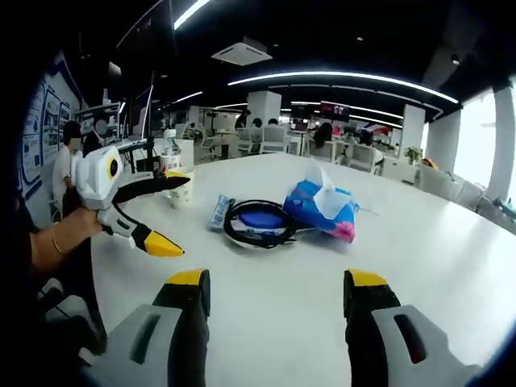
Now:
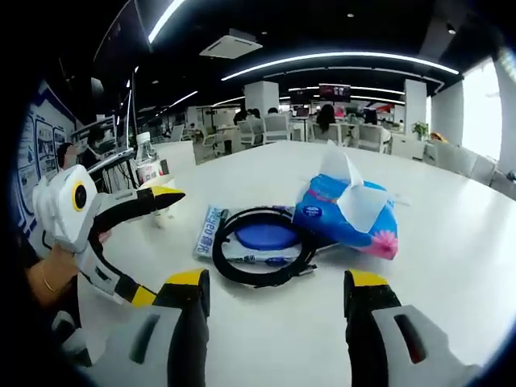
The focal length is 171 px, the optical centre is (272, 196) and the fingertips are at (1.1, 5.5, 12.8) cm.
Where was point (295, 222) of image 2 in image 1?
[284, 209]
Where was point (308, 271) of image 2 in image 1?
[290, 242]
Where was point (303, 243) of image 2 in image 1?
[288, 225]
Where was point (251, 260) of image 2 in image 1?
[251, 232]
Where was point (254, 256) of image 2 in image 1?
[253, 230]
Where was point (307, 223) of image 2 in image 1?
[292, 211]
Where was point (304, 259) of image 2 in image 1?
[288, 235]
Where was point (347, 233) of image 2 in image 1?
[319, 219]
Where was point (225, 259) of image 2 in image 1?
[233, 229]
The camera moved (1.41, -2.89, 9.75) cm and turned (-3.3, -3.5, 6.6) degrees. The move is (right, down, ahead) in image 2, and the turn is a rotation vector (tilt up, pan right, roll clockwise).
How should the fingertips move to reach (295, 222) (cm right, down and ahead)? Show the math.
Same point in image 1: (284, 209)
Lens distortion: small
Corrected for the turn = (284, 209) rotated by (3.3, 3.5, -6.6) degrees = (295, 197)
Parallax in y = 197 − 222 = -25 px
Pixels from centre = 197 − 196 = 1 px
Depth = (focal length × move down − pixels from centre × move ahead) / parallax = (171 × (-2.89) − 1 × 9.75) / (-25) = (-494.19 − 9.75) / (-25) = -503.94 / (-25) = 20.2 cm
Right of the camera = (x − centre x) × depth / focal length = (295 − 272) × 20.2 / 171 = 2.7 cm
Down from the camera = (y − centre y) × depth / focal length = (222 − 196) × 20.2 / 171 = 3.1 cm
Offset = (right, down, depth) − fingertips = (2.7, 3.1, 20.2) − (1.1, 5.5, 12.8) = (1.6, -2.4, 7.4) cm
Between the fingers? no
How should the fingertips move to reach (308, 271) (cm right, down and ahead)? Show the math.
Same point in image 1: (290, 242)
Lens distortion: too large to triangulate
Depth ≈ 17.2 cm
Right of the camera ≈ 4.0 cm
Down from the camera ≈ 8.2 cm
Offset = (right, down, depth) − fingertips = (4.0, 8.2, 17.2) − (1.1, 5.5, 12.8) = (2.9, 2.7, 4.4) cm
Between the fingers? no
